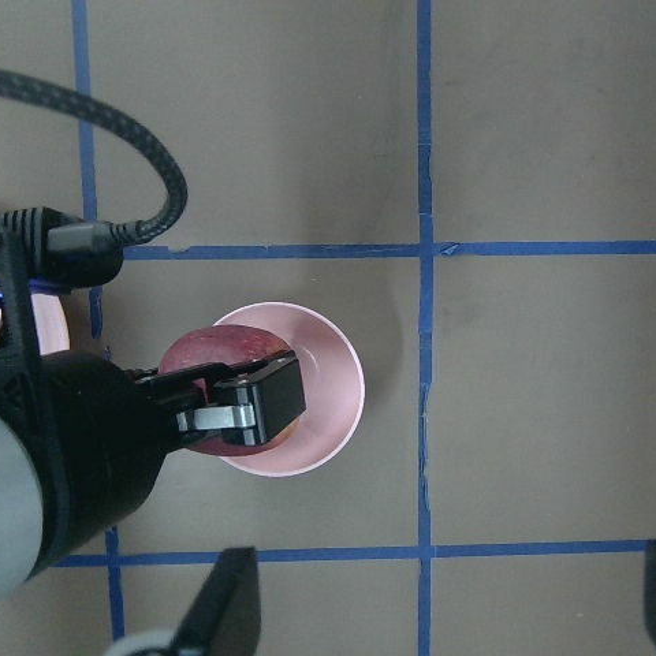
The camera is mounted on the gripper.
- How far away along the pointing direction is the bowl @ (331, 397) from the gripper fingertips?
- 12.5 in
